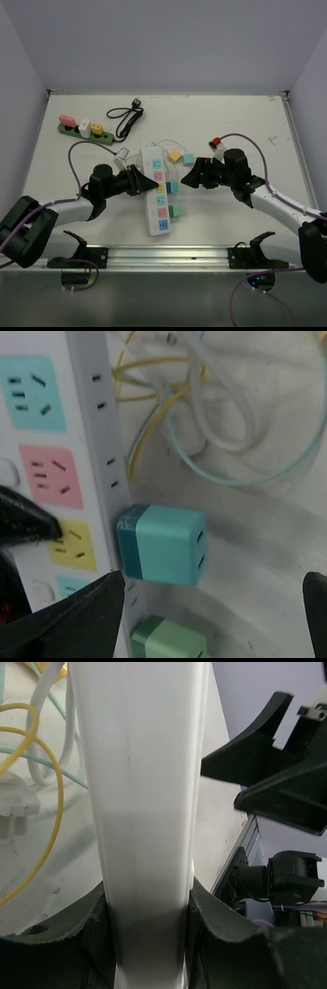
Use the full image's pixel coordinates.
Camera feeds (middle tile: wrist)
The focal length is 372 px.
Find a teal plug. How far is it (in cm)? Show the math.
Pixel: (162, 545)
Edge pixels: (116, 538), (206, 549)
Apparent span = sqrt((206 - 116)^2 + (549 - 538)^2) = 91 px
Real span: about 4.9 cm
Distance = focal length * real span / apparent span = 372 * 4.9 / 91 = 20.0 cm
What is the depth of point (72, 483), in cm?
19.1
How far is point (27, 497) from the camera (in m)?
0.202
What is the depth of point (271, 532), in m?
0.246
